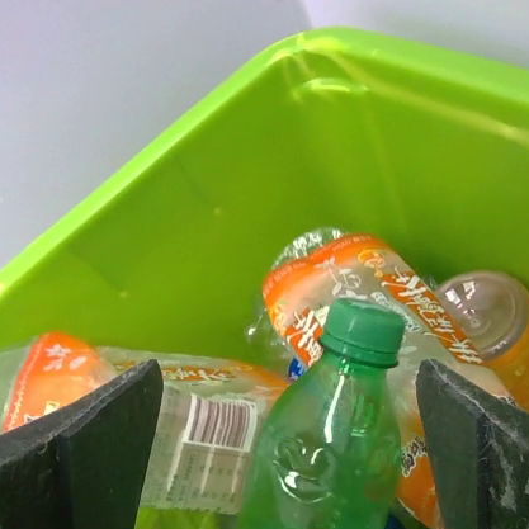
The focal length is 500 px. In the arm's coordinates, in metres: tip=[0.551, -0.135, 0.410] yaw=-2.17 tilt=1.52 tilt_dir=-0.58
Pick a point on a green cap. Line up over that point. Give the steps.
Green cap: pixel (363, 333)
Spot straight below the gripper: (333, 426)
Offset right in the image ≈ 0.017 m
Offset up in the image ≈ 0.028 m
Image right, in the arm's axes = (cos(yaw), sin(yaw)) = (cos(-2.17), sin(-2.17)) = (-0.564, -0.826)
Image up, in the arm's axes = (-sin(yaw), cos(yaw)) = (0.826, -0.564)
Move = offset right * image right + offset up * image up = 0.017 * (-0.564, -0.826) + 0.028 * (0.826, -0.564) = (0.014, -0.030) m
Goal = tip + move = (0.551, -0.135) + (0.014, -0.030) = (0.565, -0.165) m
Length of the move = sqrt(0.014^2 + (-0.030)^2) = 0.033 m
Already lined up (within 0.02 m)? 0.033 >= 0.02, so no
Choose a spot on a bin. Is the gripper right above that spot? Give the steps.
Bin: pixel (473, 161)
Spot straight below the gripper: (333, 426)
Offset right in the image ≈ 0.074 m
Offset up in the image ≈ 0.122 m
Image right, in the arm's axes = (cos(yaw), sin(yaw)) = (cos(-2.17), sin(-2.17)) = (-0.564, -0.826)
Image up, in the arm's axes = (-sin(yaw), cos(yaw)) = (0.826, -0.564)
Move = offset right * image right + offset up * image up = 0.074 * (-0.564, -0.826) + 0.122 * (0.826, -0.564) = (0.059, -0.130) m
Goal = tip + move = (0.551, -0.135) + (0.059, -0.130) = (0.610, -0.265) m
Length of the move = sqrt(0.059^2 + (-0.130)^2) = 0.143 m
Lined up (within 0.02 m)? 0.143 >= 0.02, so no
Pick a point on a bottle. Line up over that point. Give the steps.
Bottle: pixel (324, 468)
Spot straight below the gripper: (333, 426)
Offset right in the image ≈ -0.007 m
Offset up in the image ≈ -0.013 m
Image right, in the arm's axes = (cos(yaw), sin(yaw)) = (cos(-2.17), sin(-2.17)) = (-0.564, -0.826)
Image up, in the arm's axes = (-sin(yaw), cos(yaw)) = (0.826, -0.564)
Move = offset right * image right + offset up * image up = -0.007 * (-0.564, -0.826) + (-0.013) * (0.826, -0.564) = (-0.007, 0.013) m
Goal = tip + move = (0.551, -0.135) + (-0.007, 0.013) = (0.544, -0.122) m
Length of the move = sqrt((-0.007)^2 + 0.013^2) = 0.015 m
Already lined up (within 0.02 m)? 0.015 < 0.02, so yes
